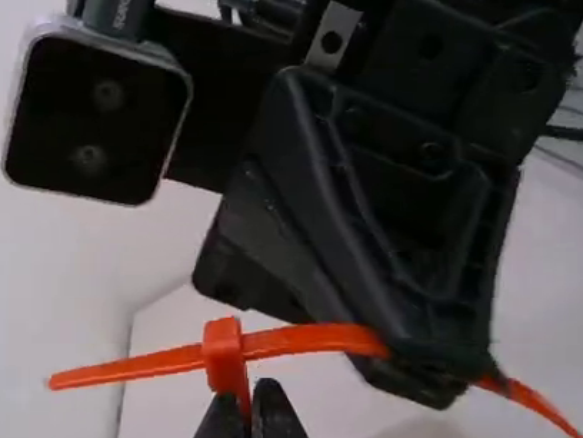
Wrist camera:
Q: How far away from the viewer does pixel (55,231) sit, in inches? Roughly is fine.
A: 35 inches
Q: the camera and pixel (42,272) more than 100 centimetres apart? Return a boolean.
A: false
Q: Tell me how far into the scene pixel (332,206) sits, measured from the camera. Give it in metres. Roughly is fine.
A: 0.10 metres
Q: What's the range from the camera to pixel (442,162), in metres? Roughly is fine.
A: 0.14 metres
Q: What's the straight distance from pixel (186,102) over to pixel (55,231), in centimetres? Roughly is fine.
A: 83 centimetres
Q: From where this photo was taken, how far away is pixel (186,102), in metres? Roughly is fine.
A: 0.15 metres
